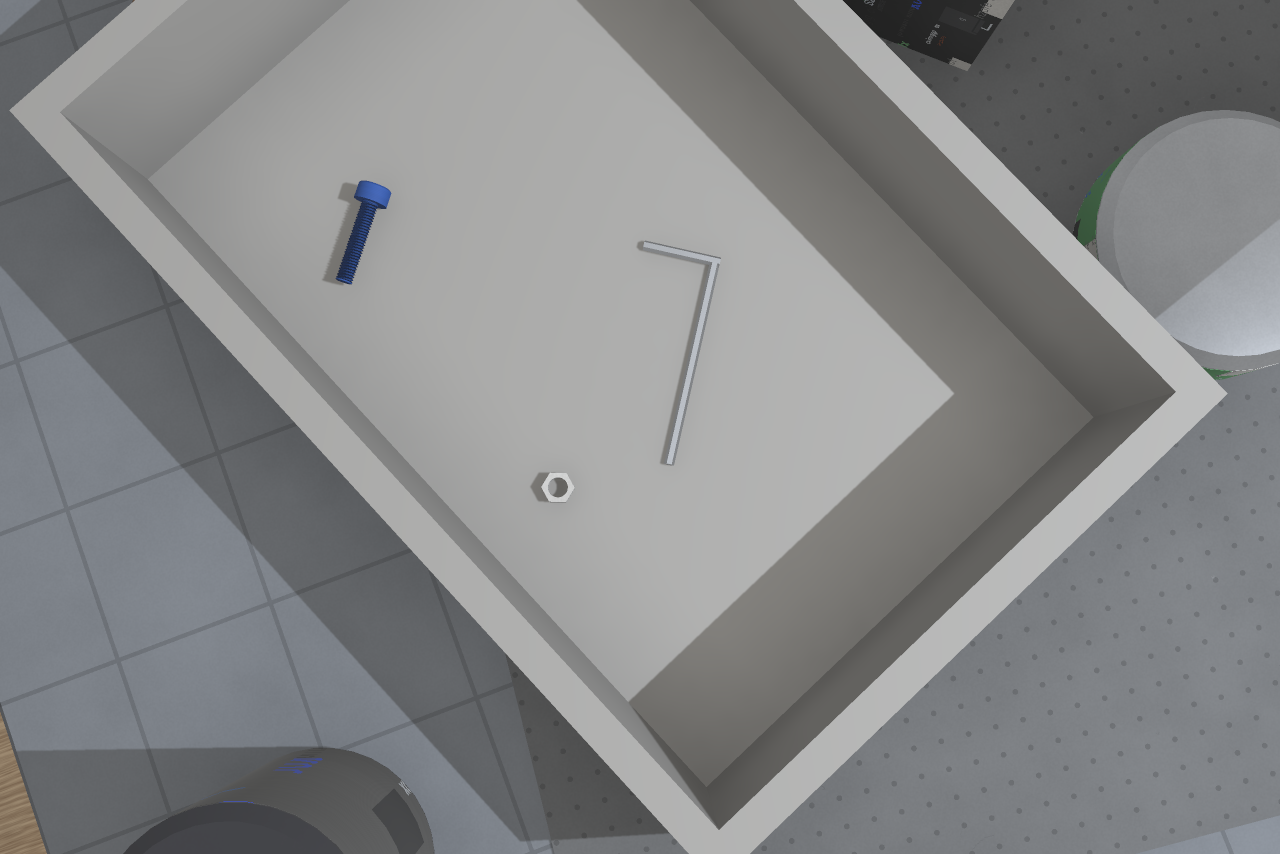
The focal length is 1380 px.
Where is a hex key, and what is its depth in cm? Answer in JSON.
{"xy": [696, 335], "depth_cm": 46.6}
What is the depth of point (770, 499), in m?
0.46
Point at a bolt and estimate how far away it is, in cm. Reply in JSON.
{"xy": [361, 228], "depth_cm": 46.4}
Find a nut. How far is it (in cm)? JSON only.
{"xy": [550, 480], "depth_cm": 45.9}
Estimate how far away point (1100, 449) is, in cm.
41.0
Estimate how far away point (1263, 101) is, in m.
0.48
